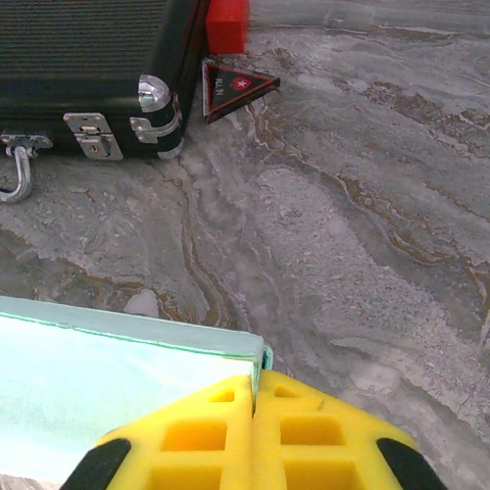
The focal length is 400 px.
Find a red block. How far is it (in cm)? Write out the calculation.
Position in the image: (228, 19)
Opposite edges: (206, 27), (246, 27)
Apparent size = 246 - 206 = 40 px
Real size ≈ 3.3 cm
Depth = focal length × real size / apparent size = 400 × 3.3 / 40 = 33.0 cm
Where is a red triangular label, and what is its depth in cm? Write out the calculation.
Position in the image: (230, 87)
Opposite edges: (203, 91), (267, 91)
Apparent size = 267 - 203 = 64 px
Real size ≈ 5.1 cm
Depth = focal length × real size / apparent size = 400 × 5.1 / 64 = 31.9 cm
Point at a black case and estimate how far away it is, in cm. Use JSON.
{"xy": [91, 79], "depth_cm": 23.8}
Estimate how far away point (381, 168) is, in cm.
27.2
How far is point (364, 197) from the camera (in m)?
0.262
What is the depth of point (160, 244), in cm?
25.4
